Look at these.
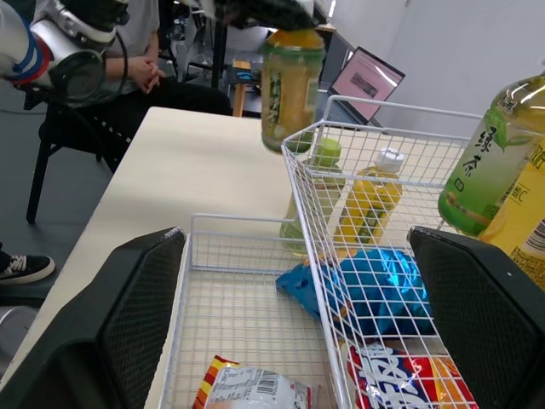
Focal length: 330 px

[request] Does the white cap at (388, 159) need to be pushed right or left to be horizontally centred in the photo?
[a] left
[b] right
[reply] [a]
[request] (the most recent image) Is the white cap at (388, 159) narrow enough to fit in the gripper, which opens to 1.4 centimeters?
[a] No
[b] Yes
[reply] [a]
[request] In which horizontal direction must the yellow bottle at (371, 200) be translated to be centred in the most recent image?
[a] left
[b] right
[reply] [a]
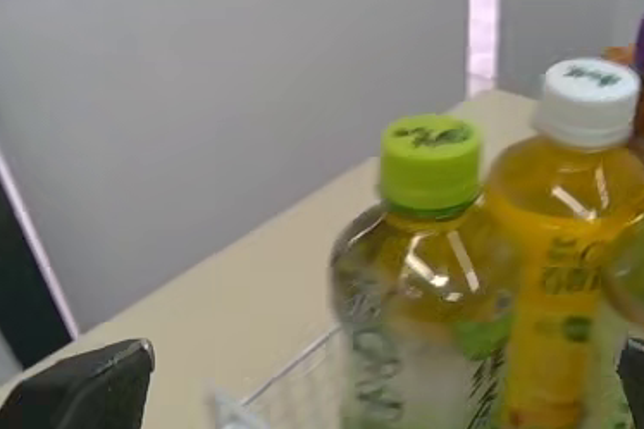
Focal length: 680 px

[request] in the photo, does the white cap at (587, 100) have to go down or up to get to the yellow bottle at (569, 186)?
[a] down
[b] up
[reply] [a]
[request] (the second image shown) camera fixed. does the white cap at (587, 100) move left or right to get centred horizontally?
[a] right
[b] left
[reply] [b]
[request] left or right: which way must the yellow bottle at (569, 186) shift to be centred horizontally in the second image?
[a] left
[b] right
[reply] [a]
